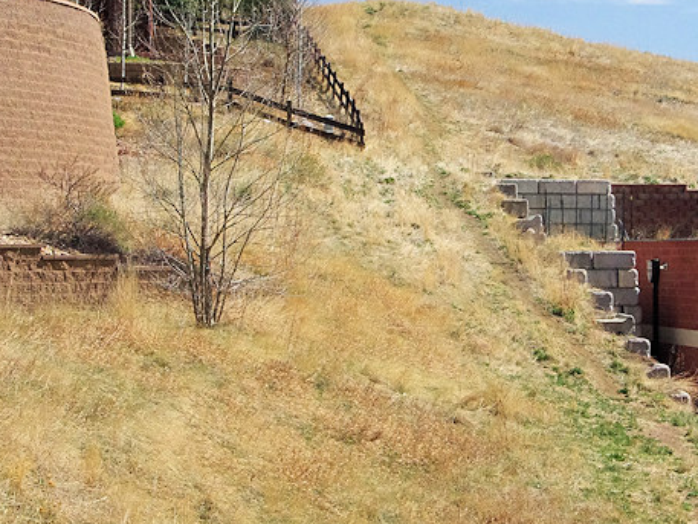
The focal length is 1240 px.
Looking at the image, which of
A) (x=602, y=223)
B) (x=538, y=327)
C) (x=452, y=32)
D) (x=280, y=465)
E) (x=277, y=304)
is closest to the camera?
(x=280, y=465)

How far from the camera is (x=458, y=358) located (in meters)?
18.6

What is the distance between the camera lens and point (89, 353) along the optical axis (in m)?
14.0

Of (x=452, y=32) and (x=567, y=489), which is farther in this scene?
(x=452, y=32)

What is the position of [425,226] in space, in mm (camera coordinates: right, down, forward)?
(1551, -719, 25133)

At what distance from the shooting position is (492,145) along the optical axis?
34.3 meters

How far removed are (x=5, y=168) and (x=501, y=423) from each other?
8772 millimetres

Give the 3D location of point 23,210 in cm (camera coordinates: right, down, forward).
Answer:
(-495, -80, 1903)

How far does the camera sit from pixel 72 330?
1479 centimetres

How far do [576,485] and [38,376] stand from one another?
235 inches

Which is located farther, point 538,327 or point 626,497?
point 538,327

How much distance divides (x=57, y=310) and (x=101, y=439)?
15.2 feet

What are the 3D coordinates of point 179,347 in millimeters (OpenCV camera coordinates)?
(-2025, 1012, 15051)

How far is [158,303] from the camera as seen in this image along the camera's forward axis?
17.0m

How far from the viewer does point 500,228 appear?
26.1 metres

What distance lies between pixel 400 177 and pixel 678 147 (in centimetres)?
1392

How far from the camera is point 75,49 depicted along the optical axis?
21700mm

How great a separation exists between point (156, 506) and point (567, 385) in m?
10.3

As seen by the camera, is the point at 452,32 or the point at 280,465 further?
the point at 452,32

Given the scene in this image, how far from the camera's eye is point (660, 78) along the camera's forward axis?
5236 centimetres

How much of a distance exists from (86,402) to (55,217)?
7009mm

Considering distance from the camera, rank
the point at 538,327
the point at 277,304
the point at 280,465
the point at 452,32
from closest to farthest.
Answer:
the point at 280,465 < the point at 277,304 < the point at 538,327 < the point at 452,32

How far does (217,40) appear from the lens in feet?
60.5
